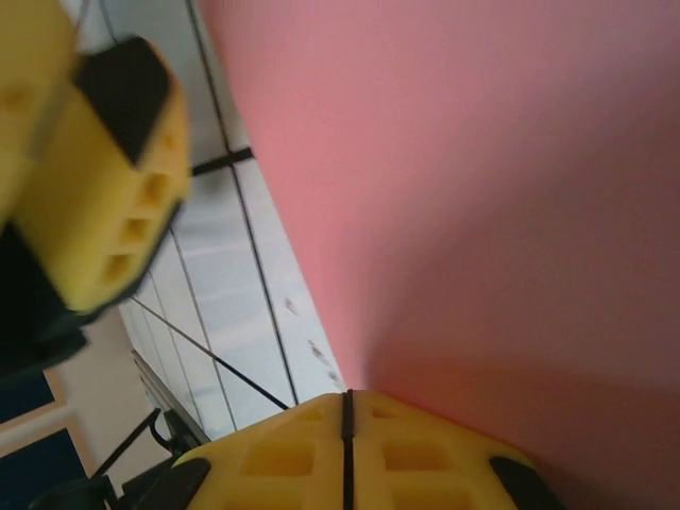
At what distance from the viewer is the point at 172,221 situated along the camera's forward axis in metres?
0.120

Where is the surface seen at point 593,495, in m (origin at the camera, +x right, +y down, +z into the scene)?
(0.040, 0.037, 0.065)

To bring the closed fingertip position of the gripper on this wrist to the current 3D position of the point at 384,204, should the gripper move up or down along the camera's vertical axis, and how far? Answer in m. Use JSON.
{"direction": "up", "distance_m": 0.045}

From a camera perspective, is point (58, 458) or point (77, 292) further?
point (58, 458)

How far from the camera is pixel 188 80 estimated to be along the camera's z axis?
146mm

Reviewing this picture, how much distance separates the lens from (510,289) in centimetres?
6.6

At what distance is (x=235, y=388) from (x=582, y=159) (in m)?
0.213

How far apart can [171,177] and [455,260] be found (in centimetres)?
7.3

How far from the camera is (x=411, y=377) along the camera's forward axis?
0.300 ft

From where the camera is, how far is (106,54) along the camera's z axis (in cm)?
9.1

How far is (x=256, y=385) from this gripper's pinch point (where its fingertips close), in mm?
113

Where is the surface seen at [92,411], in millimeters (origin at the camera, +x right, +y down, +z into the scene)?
(-360, 222, 607)

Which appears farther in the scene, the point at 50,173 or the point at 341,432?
the point at 50,173

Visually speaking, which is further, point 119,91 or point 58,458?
point 58,458

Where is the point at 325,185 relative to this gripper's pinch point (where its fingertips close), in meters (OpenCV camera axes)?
(-0.005, -0.052, 0.005)

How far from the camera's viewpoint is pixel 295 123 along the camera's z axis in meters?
0.100

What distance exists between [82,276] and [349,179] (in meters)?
0.069

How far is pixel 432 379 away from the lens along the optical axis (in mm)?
86

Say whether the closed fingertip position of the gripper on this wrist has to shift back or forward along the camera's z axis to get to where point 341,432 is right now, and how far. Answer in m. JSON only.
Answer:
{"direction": "back", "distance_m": 0.022}

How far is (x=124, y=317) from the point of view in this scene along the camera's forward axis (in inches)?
22.15

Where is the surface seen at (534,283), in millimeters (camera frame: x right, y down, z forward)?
(29, 4, 62)

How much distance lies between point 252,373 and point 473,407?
135 millimetres

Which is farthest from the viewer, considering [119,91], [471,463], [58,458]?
[58,458]

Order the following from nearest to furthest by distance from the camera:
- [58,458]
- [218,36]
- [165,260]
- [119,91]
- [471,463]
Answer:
[471,463] → [119,91] → [218,36] → [165,260] → [58,458]

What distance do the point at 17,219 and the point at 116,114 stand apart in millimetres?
39

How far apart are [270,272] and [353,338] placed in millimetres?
48

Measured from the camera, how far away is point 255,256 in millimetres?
149
